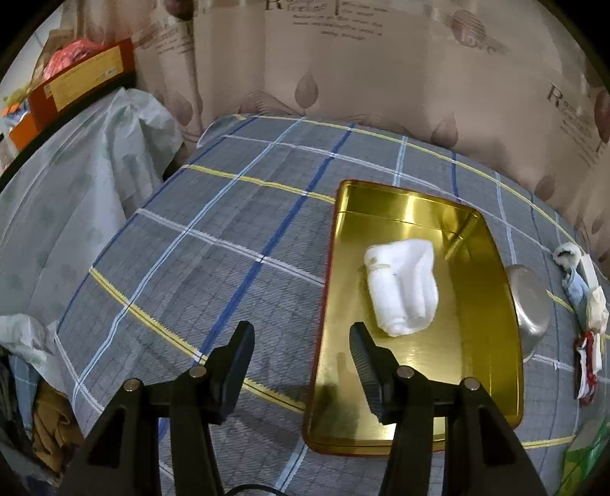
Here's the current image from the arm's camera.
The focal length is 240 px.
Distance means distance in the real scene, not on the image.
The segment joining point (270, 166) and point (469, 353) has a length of 0.341 meters.
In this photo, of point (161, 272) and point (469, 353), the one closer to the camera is point (469, 353).
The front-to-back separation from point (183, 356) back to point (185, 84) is 0.164 meters.
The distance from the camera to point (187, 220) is 0.259 meters.
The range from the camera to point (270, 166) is 0.319 meters.
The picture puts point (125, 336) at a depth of 0.173 meters.
